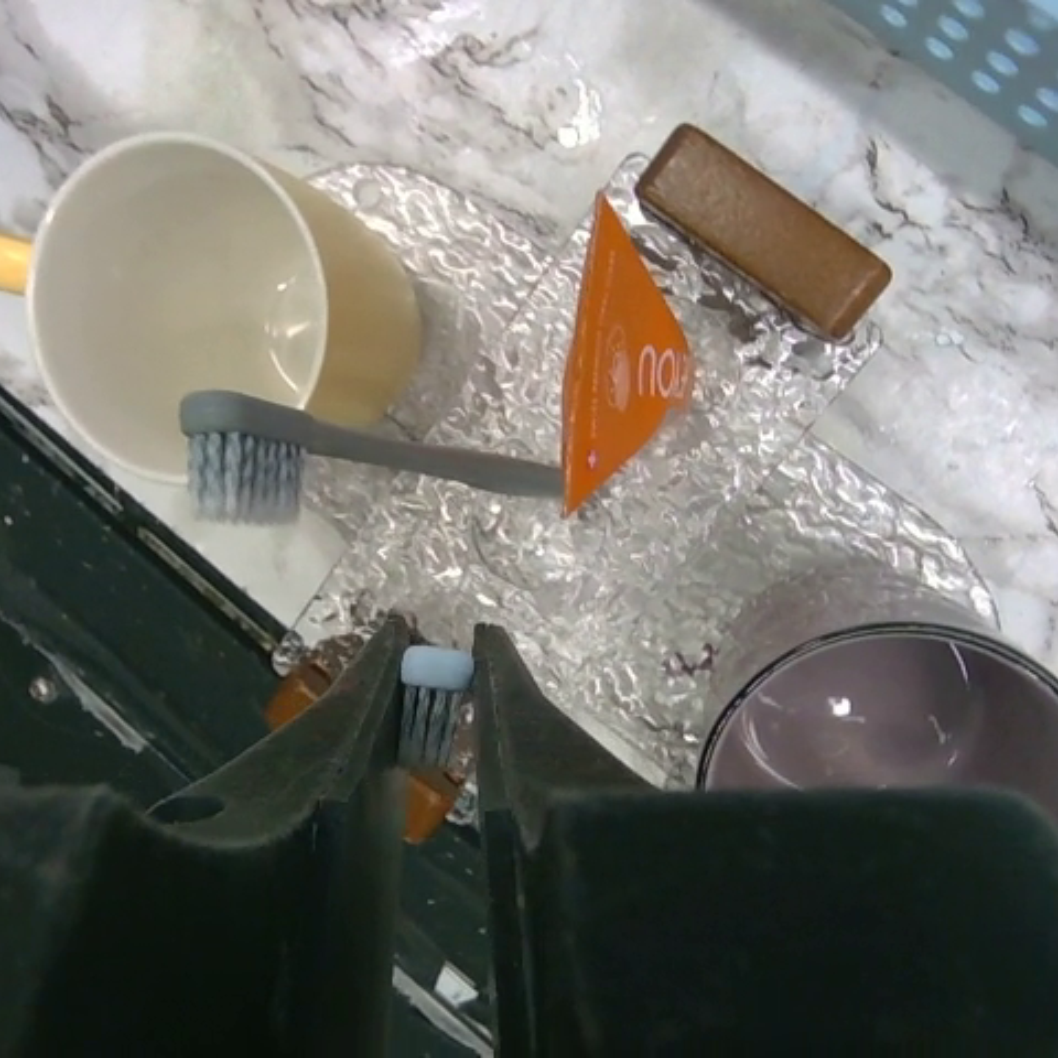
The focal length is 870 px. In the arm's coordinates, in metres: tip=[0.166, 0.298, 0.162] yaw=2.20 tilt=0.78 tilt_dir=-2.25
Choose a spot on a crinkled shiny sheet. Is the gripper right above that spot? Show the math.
Crinkled shiny sheet: pixel (616, 596)
Where the gripper would land: (537, 569)
Offset right in the image ≈ 0.021 m
Offset up in the image ≈ -0.007 m
Image right, in the arm's axes = (cos(yaw), sin(yaw)) = (cos(2.20), sin(2.20)) = (-0.589, 0.808)
Image up, in the arm's axes = (-sin(yaw), cos(yaw)) = (-0.808, -0.589)
Move = offset right * image right + offset up * image up = 0.021 * (-0.589, 0.808) + (-0.007) * (-0.808, -0.589) = (-0.007, 0.021) m
Goal = tip + move = (0.166, 0.298) + (-0.007, 0.021) = (0.159, 0.319) m
Length of the move = sqrt((-0.007)^2 + 0.021^2) = 0.022 m
Lined up (within 0.02 m)? 0.022 >= 0.02, so no
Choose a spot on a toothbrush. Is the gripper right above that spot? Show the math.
Toothbrush: pixel (247, 441)
Where the gripper would land: (537, 569)
Offset right in the image ≈ -0.015 m
Offset up in the image ≈ 0.036 m
Image right, in the arm's axes = (cos(yaw), sin(yaw)) = (cos(2.20), sin(2.20)) = (-0.589, 0.808)
Image up, in the arm's axes = (-sin(yaw), cos(yaw)) = (-0.808, -0.589)
Move = offset right * image right + offset up * image up = -0.015 * (-0.589, 0.808) + 0.036 * (-0.808, -0.589) = (-0.020, -0.033) m
Goal = tip + move = (0.166, 0.298) + (-0.020, -0.033) = (0.146, 0.265) m
Length of the move = sqrt((-0.020)^2 + (-0.033)^2) = 0.039 m
Lined up (within 0.02 m)? 0.039 >= 0.02, so no
